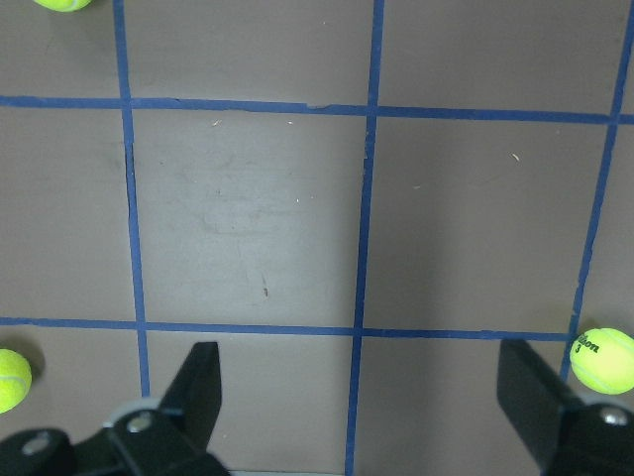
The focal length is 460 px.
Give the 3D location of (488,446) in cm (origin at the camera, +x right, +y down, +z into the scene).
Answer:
(19.9, 25.5, 56.1)

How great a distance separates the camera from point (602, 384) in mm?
467

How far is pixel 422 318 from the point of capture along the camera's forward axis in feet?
1.69

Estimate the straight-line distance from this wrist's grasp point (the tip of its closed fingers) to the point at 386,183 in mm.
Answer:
332

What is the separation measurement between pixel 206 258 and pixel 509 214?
1.058ft

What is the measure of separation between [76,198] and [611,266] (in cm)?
57.1

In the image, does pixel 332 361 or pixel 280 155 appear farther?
pixel 332 361

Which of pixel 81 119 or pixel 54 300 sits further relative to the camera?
pixel 54 300

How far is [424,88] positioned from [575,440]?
0.41m

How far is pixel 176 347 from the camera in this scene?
0.52 meters

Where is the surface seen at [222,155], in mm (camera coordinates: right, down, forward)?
(-103, -81, 465)

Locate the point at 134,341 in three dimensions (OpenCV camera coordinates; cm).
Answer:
(-21.4, 11.8, 51.9)

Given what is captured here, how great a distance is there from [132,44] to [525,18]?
1.217 ft

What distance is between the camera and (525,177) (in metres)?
0.47

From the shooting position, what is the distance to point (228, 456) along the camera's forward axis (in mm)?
561

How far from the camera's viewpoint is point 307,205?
479mm

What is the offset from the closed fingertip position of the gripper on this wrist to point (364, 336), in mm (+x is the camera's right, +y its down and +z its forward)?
(32, 74, 361)

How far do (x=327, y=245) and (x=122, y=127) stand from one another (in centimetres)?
23.7

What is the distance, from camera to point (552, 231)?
48.9 centimetres

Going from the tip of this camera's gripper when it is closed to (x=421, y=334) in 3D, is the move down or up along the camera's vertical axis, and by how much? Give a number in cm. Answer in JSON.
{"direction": "down", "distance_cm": 7.2}

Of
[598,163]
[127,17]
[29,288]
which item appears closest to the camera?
[127,17]

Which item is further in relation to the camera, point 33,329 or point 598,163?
point 33,329

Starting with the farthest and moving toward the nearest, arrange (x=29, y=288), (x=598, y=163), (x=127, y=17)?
(x=29, y=288), (x=598, y=163), (x=127, y=17)

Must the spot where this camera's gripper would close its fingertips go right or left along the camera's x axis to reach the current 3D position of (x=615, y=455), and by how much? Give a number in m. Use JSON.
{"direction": "right", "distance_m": 0.042}

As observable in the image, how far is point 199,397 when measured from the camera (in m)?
0.12

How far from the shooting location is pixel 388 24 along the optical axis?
43.4 centimetres

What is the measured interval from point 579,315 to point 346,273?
0.871 ft
